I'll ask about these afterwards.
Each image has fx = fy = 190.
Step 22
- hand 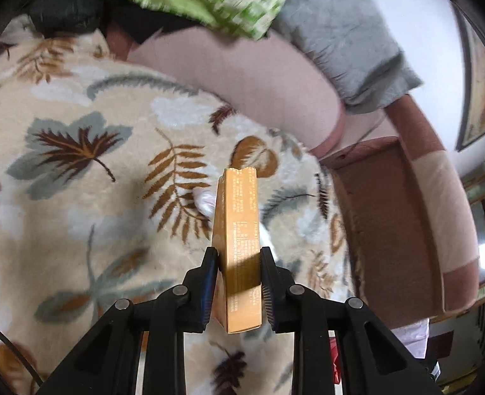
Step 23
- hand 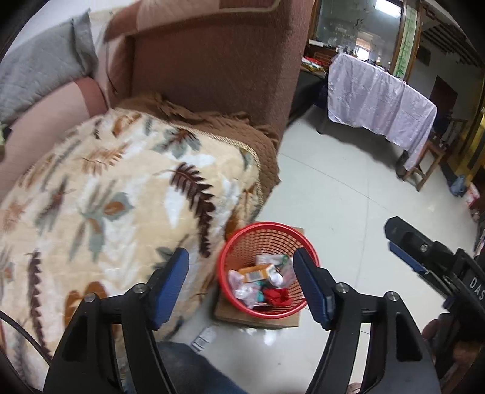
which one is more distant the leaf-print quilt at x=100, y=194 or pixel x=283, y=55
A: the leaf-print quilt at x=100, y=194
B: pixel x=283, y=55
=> B
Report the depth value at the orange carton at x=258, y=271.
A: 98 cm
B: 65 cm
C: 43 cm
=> C
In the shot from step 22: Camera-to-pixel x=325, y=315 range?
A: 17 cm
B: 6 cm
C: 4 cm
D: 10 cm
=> B
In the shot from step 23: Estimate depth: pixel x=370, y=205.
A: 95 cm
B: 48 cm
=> A
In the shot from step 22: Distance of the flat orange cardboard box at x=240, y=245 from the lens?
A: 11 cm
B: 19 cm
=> A
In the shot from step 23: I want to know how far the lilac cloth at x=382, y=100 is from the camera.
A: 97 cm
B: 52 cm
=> A
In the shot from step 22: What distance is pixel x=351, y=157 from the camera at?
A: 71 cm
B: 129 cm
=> A
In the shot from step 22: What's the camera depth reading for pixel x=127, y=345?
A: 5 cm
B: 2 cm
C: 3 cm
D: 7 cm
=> A
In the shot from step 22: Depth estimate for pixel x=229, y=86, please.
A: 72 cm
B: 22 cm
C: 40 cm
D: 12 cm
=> C
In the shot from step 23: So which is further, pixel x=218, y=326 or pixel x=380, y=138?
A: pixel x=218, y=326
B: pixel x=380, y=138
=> B
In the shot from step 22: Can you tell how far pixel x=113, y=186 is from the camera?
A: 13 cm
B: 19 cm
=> B
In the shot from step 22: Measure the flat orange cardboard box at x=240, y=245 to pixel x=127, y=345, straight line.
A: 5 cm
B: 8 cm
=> B
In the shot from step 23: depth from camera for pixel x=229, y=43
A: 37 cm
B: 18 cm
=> A
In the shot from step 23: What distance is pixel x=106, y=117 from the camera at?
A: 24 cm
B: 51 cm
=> B
